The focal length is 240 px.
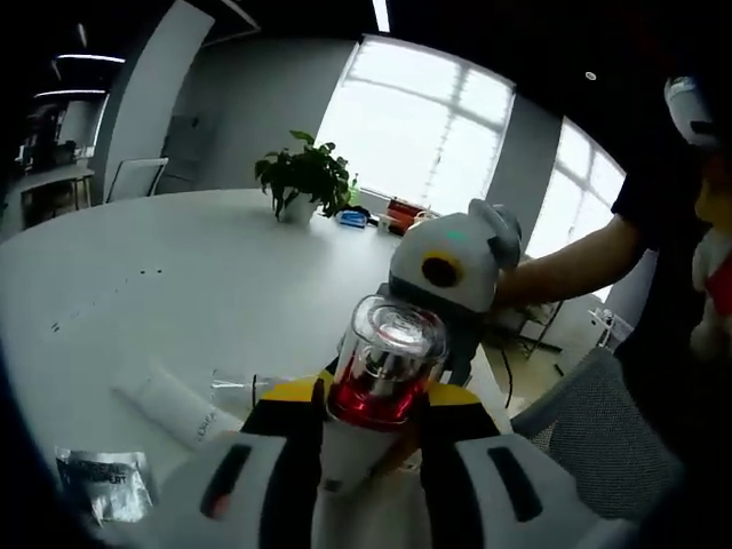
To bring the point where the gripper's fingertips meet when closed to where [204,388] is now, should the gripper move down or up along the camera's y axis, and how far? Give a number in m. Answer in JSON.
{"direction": "down", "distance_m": 0.062}

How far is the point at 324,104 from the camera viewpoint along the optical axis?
6.539ft

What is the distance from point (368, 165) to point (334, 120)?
2.019ft

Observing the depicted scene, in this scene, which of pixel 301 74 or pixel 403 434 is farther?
pixel 301 74

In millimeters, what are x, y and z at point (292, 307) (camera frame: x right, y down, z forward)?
(-125, 53, 367)

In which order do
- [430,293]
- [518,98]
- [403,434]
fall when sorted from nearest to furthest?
[403,434] → [430,293] → [518,98]

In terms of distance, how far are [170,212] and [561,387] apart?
3.343 ft

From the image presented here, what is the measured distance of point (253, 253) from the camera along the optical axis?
498mm

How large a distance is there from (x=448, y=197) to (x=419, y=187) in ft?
1.037

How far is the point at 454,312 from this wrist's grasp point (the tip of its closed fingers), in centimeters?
7.6

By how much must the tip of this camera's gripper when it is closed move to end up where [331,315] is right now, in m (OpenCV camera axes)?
(-0.063, 0.017, 0.262)

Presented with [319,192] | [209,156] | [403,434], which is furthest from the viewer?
[209,156]

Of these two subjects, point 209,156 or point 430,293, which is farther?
point 209,156

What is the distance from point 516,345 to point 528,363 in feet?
1.007

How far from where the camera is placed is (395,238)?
3.948ft

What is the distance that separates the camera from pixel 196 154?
2.147m

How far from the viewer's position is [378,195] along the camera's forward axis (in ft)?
7.475

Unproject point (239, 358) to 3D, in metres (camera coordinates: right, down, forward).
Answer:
(-0.149, 0.096, 0.232)

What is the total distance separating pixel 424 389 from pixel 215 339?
0.260m

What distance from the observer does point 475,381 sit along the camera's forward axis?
33.0 cm

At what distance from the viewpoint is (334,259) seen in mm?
642

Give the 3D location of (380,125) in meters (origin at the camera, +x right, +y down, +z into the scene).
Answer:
(0.090, -1.473, 2.076)

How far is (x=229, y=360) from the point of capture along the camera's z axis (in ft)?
0.729

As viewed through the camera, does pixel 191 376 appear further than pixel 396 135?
No

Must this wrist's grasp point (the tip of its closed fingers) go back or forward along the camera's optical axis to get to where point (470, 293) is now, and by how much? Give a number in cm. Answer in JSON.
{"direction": "forward", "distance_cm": 2.1}

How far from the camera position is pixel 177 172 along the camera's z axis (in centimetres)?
220.8

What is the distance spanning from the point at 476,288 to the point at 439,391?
0.241ft
